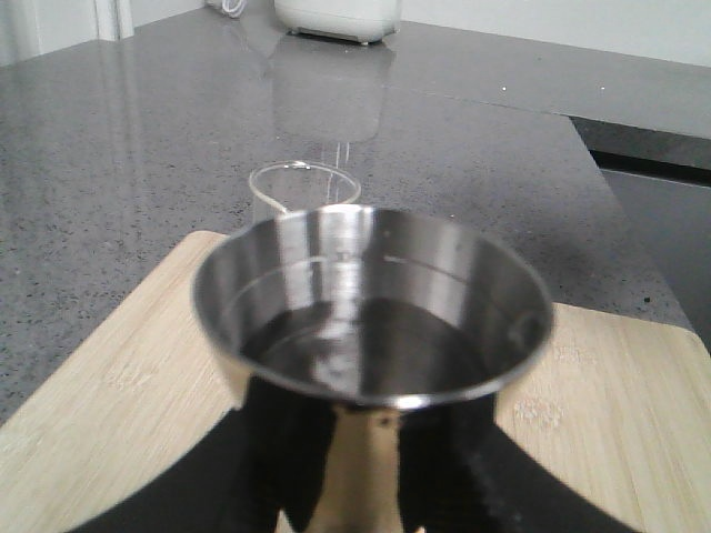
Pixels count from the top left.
| pixel (x=287, y=371) depth value | 10.8 cm |
| camera range to pixel (x=109, y=381) | 21.1 cm |
| camera depth of pixel (x=549, y=32) | 118.8 cm |
| pixel (x=549, y=32) → pixel (x=124, y=468) length | 123.9 cm |
| pixel (x=448, y=278) camera depth | 11.3 cm |
| measured depth of pixel (x=124, y=468) | 18.1 cm |
| nearer of pixel (x=448, y=37) and pixel (x=168, y=250) | pixel (x=168, y=250) |
